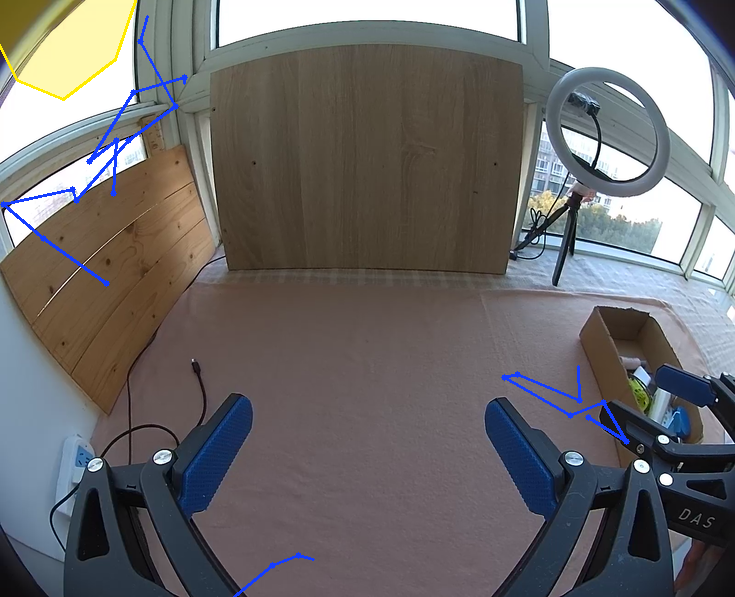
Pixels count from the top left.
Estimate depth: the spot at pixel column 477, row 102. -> Roughly 340 millimetres.
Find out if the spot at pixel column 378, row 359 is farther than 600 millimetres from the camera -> No
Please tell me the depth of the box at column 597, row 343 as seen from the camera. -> Looks like 317 millimetres.
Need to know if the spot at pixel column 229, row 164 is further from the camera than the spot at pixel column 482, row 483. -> Yes
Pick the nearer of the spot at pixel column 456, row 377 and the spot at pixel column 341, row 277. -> The spot at pixel column 456, row 377, by the look of it.
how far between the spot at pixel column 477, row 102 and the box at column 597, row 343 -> Looks like 420 millimetres.
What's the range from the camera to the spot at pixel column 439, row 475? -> 246 millimetres, roughly.
